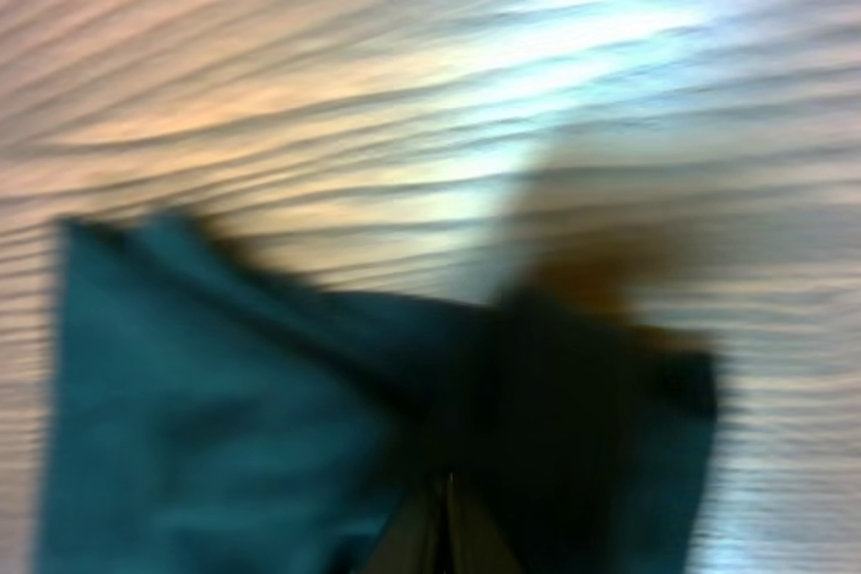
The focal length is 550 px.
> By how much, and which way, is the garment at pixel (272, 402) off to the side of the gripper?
47mm left
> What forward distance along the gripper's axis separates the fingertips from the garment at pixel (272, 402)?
54mm
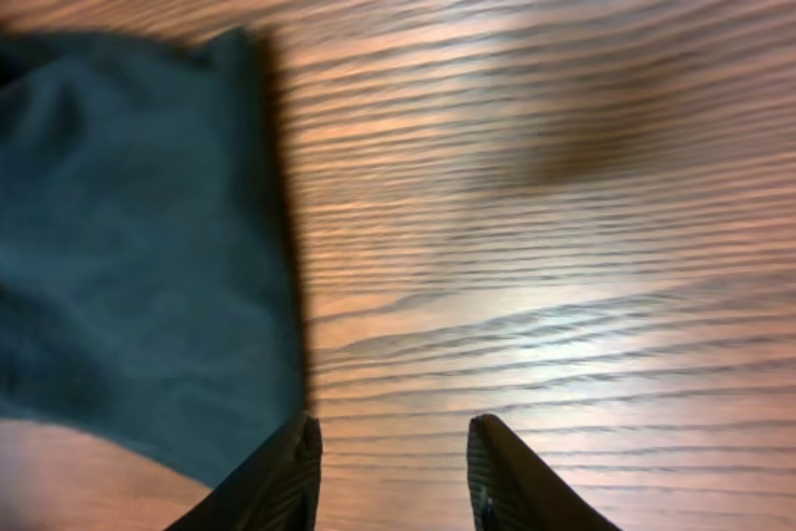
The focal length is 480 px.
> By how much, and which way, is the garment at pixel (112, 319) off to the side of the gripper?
119mm left
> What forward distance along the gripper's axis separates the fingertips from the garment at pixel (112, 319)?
100mm
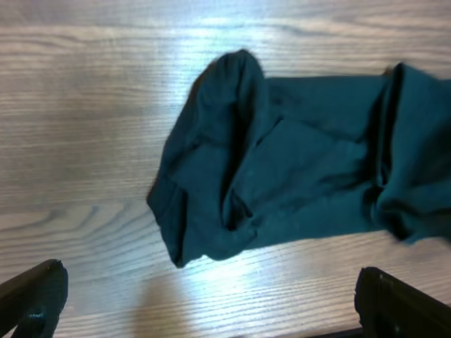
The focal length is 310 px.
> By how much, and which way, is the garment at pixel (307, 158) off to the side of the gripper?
96mm right
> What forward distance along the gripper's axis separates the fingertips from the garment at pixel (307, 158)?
214mm
